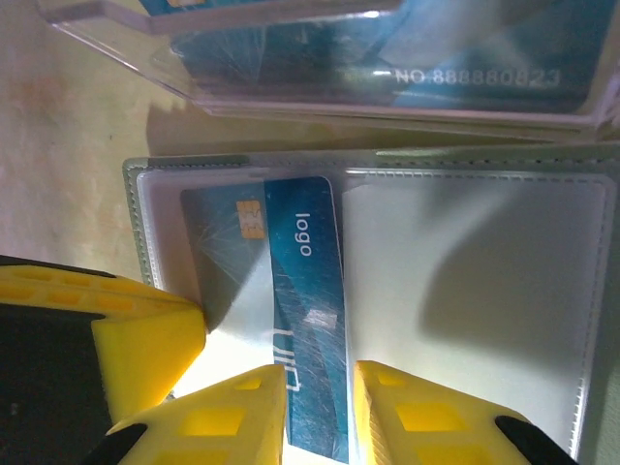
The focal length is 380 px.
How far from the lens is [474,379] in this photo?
88 mm

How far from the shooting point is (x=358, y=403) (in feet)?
0.275

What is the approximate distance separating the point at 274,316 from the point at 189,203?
0.045 metres

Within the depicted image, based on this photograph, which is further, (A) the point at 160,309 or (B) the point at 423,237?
(A) the point at 160,309

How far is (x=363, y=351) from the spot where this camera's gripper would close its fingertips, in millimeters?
15

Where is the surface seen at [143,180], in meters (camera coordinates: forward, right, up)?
(0.134, -0.060, 0.019)

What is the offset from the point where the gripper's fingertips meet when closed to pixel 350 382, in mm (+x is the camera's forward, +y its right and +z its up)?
(12, 9, -5)

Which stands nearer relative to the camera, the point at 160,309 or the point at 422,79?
the point at 422,79

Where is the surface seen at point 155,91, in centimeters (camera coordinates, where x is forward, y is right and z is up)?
(13.2, -5.5, 5.0)

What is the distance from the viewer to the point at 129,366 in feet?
0.325

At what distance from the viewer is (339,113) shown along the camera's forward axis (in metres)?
0.096

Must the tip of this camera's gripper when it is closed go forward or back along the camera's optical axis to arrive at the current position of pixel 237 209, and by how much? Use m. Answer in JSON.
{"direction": "forward", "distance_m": 0.018}

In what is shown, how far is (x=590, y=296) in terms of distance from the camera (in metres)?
0.072

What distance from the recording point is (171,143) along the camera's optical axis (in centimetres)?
13.4

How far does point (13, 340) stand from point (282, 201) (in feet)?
0.230

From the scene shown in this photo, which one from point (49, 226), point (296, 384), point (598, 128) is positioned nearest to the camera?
point (598, 128)

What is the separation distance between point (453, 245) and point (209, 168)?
0.252ft

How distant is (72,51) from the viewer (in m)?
0.153

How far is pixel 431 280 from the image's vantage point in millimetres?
89

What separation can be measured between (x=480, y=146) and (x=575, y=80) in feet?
0.064

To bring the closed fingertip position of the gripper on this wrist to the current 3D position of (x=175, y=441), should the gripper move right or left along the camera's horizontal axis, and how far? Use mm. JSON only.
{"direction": "left", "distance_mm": 23}

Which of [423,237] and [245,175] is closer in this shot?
[423,237]

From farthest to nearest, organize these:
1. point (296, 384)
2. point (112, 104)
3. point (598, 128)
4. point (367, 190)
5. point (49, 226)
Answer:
point (49, 226) > point (112, 104) > point (296, 384) > point (367, 190) > point (598, 128)

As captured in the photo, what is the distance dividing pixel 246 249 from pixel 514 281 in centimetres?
7.1

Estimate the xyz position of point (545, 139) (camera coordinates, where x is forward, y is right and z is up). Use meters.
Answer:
(0.073, 0.046, 0.019)

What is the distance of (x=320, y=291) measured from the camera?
10.2 cm

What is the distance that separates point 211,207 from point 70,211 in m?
0.117
